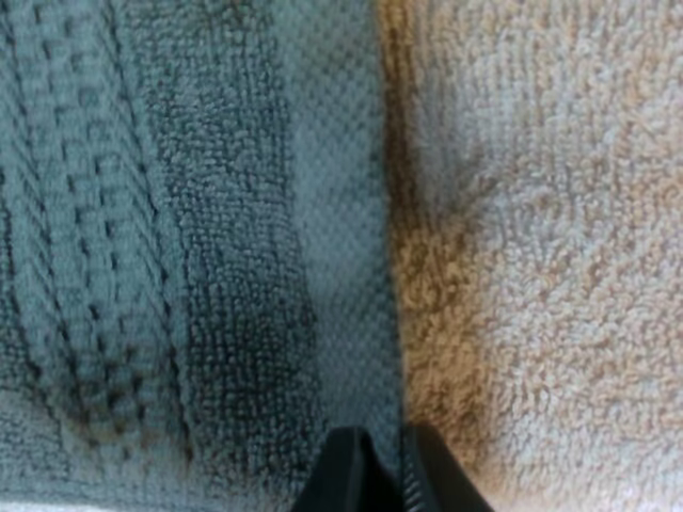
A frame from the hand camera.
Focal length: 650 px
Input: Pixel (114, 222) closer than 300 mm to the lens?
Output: yes
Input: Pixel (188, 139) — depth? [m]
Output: The depth is 0.121 m.
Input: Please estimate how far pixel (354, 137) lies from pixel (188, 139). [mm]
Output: Straight line: 32 mm.
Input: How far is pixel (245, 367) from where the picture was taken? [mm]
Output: Close to 126 mm.
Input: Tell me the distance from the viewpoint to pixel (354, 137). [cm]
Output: About 11.4 cm from the camera.
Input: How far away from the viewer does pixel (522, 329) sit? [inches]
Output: Around 4.7 in.
